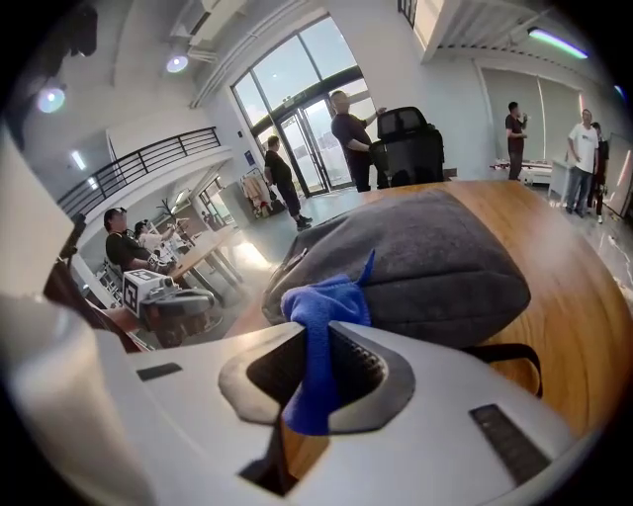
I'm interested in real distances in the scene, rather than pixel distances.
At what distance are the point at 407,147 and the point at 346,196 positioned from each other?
2747 millimetres

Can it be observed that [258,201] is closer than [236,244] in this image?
No

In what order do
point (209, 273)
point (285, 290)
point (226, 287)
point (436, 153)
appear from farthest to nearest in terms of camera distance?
point (209, 273), point (226, 287), point (436, 153), point (285, 290)

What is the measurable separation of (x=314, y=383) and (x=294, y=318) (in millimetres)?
47

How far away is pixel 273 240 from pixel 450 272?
9.704ft

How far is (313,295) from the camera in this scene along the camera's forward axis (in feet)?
0.384

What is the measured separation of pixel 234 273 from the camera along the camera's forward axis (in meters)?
2.013

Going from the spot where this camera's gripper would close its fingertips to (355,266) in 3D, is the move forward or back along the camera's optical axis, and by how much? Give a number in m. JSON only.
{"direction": "forward", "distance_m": 0.076}

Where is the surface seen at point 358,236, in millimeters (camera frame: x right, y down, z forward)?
(58, -15, 207)

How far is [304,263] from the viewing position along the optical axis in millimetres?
252

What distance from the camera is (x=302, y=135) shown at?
3502mm

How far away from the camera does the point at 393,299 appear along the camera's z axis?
14.0 centimetres

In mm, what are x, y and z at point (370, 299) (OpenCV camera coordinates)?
(58, 57, 153)

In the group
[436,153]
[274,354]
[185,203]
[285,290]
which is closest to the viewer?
[274,354]

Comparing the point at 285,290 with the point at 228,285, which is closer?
the point at 285,290

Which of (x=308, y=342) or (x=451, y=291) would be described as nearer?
(x=308, y=342)

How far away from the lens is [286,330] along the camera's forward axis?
86 mm

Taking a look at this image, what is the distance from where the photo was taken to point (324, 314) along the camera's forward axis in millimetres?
103

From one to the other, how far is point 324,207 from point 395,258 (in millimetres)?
3387

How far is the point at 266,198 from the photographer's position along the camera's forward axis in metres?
4.737

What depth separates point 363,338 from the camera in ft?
0.238

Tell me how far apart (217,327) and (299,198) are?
406.9cm

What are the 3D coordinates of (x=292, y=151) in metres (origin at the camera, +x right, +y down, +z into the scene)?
(-0.737, -2.824, 3.929)

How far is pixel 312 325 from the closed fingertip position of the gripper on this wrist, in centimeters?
1.1

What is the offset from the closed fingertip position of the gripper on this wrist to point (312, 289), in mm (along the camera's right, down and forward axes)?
(2, -17, 19)

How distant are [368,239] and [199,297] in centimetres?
27.7

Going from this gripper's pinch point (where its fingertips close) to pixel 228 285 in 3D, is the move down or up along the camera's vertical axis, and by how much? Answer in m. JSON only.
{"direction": "down", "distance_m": 0.548}
